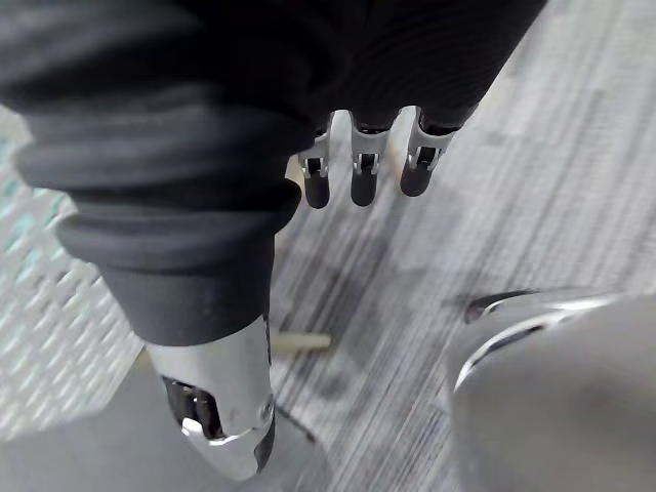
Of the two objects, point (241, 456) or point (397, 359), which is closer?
point (241, 456)

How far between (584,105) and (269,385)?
67.2 centimetres

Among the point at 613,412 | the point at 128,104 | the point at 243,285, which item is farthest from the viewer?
the point at 613,412

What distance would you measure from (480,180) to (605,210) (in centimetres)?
18.5

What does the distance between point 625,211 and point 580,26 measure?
13.19 inches

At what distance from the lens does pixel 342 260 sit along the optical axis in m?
0.628

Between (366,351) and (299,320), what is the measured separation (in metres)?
0.152

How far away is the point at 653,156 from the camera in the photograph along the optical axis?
1.504 ft

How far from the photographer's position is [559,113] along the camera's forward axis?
1.691ft

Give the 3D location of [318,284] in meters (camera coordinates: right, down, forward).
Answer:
(-0.005, 0.057, 0.643)

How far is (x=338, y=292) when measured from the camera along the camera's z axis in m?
0.623

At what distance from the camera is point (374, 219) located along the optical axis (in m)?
0.613

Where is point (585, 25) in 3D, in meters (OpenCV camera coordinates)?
(0.455, -0.399, 0.517)

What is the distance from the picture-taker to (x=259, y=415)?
0.291 feet

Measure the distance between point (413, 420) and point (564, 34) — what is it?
72.4 cm

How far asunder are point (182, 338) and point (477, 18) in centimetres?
7.8

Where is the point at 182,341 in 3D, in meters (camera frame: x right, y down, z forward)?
(-0.027, 0.017, 0.061)

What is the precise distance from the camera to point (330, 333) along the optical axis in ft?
2.034

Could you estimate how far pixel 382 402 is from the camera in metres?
0.565

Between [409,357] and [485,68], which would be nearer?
[485,68]

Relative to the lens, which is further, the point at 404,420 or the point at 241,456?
the point at 404,420

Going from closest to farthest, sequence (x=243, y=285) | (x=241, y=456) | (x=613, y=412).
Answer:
(x=243, y=285) < (x=241, y=456) < (x=613, y=412)

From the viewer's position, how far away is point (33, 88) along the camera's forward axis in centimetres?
3.7
